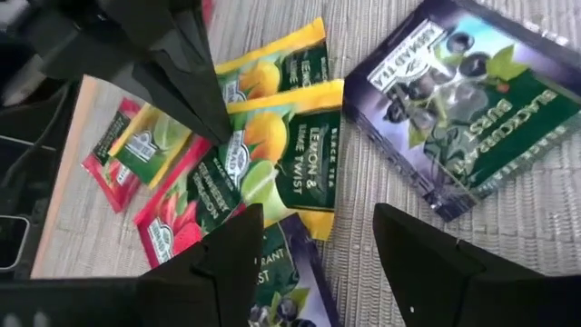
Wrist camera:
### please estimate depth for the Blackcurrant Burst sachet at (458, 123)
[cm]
about 10.5 centimeters

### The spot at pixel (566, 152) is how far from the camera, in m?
about 0.088 meters

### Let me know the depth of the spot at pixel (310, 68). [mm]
about 147 millimeters

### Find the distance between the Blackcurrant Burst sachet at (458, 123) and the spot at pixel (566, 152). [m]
about 0.031 meters

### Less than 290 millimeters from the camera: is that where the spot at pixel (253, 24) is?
yes

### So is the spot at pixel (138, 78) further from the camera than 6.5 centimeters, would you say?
yes

